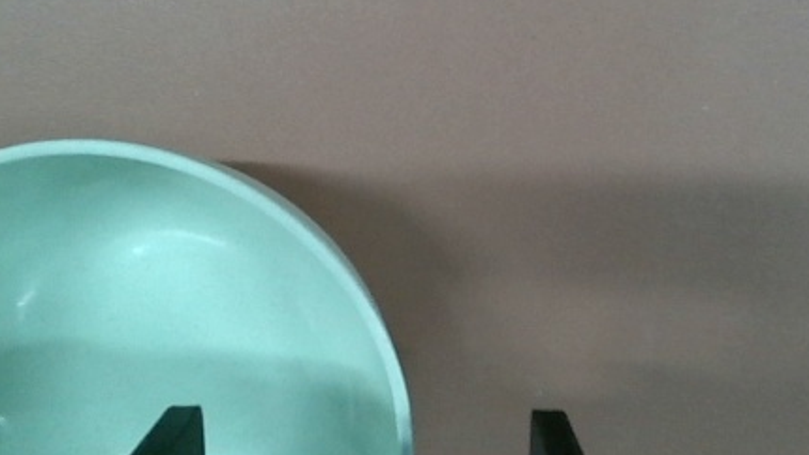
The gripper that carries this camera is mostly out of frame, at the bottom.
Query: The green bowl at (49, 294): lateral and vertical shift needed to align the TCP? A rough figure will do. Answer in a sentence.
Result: The planar move that aligns the end effector with the green bowl at (49, 294) is 92mm left and 22mm up.
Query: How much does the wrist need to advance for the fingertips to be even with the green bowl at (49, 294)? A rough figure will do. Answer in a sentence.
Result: The fingertips would draw level with the green bowl at (49, 294) after a forward move of 42mm.
